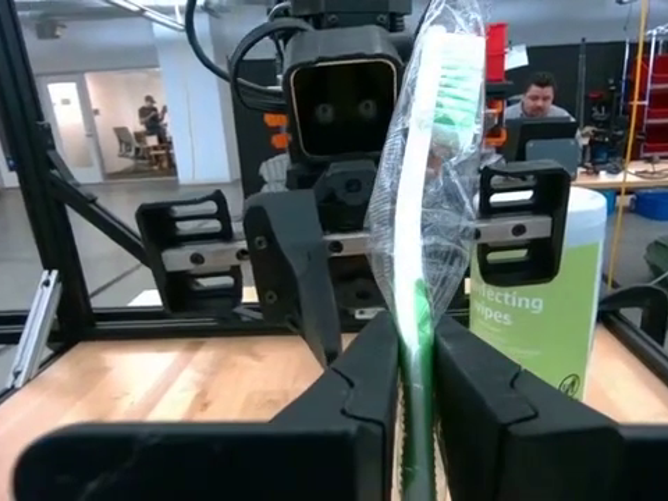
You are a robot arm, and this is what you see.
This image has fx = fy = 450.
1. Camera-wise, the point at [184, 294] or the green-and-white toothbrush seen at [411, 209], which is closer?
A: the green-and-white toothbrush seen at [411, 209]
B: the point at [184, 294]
A
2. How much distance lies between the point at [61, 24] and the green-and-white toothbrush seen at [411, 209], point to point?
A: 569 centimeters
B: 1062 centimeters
A
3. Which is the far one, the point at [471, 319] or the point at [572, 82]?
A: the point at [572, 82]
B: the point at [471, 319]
A
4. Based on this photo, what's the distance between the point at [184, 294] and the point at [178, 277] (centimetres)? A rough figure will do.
1 centimeter
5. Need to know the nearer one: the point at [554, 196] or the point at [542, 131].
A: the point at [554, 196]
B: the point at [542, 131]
A
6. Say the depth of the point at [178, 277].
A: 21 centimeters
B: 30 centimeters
A
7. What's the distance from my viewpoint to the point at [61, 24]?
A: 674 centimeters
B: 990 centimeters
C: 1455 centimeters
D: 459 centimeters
D
